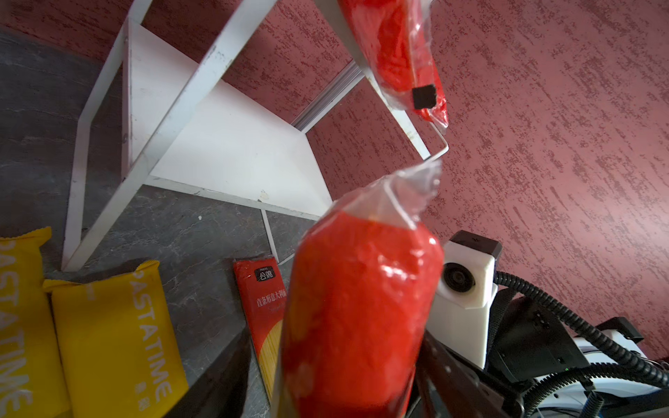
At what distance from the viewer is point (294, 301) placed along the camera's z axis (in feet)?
0.23

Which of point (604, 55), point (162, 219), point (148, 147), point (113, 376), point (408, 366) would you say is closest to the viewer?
point (408, 366)

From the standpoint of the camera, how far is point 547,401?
25.5 centimetres

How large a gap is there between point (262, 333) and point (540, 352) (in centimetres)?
32.2

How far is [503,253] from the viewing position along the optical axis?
0.63 m

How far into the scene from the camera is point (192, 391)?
6.5cm

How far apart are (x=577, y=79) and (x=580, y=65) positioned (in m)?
0.03

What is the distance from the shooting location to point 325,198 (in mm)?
408

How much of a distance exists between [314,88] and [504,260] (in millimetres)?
737

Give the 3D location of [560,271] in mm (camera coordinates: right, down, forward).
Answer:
(567, 149, 581)

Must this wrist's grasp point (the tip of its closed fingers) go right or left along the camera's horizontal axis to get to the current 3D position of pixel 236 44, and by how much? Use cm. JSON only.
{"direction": "left", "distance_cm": 5.1}

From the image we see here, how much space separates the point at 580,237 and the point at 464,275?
657 millimetres

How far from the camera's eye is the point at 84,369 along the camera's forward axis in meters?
0.20

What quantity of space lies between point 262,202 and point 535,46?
2.465 feet

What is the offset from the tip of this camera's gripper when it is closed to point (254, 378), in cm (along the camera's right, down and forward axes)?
(-10.9, 17.3, 23.2)

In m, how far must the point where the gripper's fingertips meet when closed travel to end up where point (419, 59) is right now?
0.12

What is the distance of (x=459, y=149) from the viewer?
0.66 meters

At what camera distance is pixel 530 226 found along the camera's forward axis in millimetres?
602

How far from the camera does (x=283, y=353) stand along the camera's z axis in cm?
7.3

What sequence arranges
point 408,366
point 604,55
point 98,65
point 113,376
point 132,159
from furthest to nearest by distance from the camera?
point 604,55
point 98,65
point 113,376
point 132,159
point 408,366

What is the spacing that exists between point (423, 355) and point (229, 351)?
0.07 m

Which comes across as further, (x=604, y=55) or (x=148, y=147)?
(x=604, y=55)

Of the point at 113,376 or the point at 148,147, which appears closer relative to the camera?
the point at 148,147

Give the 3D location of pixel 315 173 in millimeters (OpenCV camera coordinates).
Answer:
(-31, -57, 428)

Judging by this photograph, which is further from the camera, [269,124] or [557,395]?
[269,124]

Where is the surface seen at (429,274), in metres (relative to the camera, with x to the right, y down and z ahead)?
(0.027, 0.017, 0.065)

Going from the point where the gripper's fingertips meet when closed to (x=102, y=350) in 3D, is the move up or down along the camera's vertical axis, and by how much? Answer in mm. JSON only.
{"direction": "down", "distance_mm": 72}
